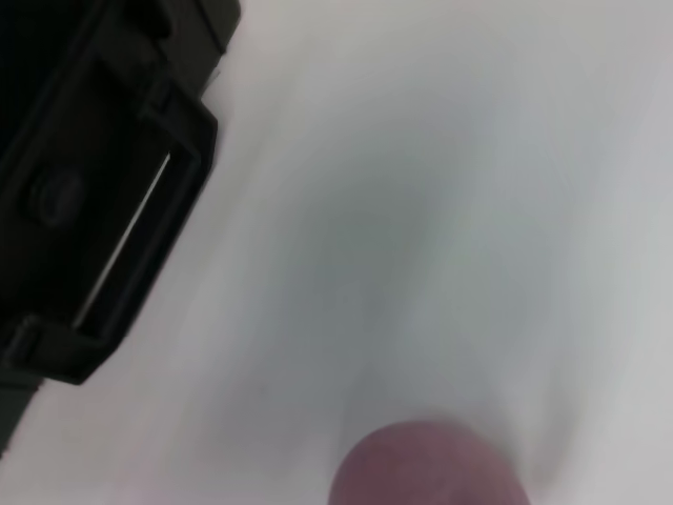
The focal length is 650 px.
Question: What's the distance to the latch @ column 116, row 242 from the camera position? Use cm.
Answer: 27.2 centimetres.

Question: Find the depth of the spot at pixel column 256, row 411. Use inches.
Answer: 10.2 inches.

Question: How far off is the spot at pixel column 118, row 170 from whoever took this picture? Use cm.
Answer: 24.8 centimetres.

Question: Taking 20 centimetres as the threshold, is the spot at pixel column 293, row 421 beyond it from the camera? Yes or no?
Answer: Yes.

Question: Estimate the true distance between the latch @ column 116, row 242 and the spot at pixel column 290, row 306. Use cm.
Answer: 7.8 centimetres.

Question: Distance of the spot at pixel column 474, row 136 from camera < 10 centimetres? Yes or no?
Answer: No.

